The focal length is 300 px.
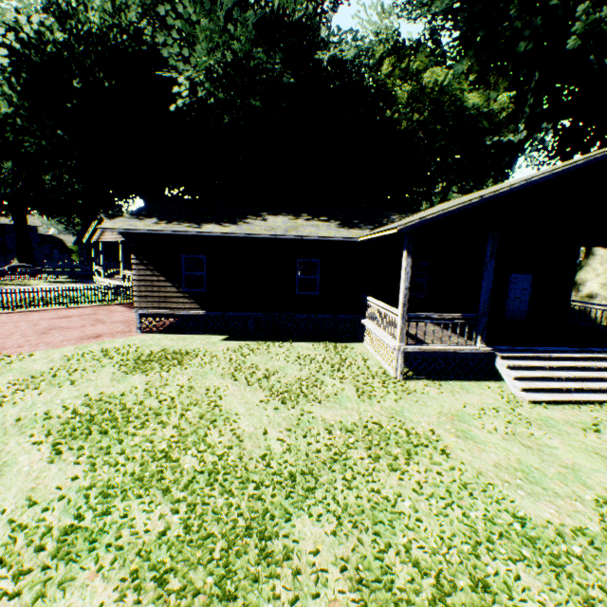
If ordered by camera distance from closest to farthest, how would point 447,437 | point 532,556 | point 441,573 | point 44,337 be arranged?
point 441,573 < point 532,556 < point 447,437 < point 44,337

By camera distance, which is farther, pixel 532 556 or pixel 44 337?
pixel 44 337

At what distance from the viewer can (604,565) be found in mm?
3699

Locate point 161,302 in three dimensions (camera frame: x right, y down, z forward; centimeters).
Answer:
(-627, -6, 1341)

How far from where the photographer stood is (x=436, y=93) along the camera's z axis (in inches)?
810

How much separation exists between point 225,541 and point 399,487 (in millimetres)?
2751

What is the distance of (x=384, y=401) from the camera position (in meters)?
7.84

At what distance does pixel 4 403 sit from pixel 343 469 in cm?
789

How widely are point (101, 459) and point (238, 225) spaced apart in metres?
9.77

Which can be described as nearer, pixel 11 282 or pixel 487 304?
pixel 487 304

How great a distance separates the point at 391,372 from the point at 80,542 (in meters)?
8.24

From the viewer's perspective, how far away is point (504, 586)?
11.0ft

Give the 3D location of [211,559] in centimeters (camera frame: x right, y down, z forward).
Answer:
(-109, 301, 357)

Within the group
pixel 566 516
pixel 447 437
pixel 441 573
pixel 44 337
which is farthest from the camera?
pixel 44 337

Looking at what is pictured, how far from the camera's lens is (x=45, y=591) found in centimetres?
316

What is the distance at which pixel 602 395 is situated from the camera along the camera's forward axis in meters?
8.20

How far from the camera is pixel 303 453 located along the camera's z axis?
5645mm

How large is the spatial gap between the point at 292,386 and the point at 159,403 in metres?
3.39

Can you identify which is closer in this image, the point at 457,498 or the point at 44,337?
the point at 457,498

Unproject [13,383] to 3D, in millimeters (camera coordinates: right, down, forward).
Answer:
(-7615, 2106, 7977)

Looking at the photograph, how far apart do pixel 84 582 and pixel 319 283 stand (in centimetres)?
1154

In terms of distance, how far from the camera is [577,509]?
4.54 m

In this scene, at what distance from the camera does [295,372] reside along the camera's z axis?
9648 millimetres
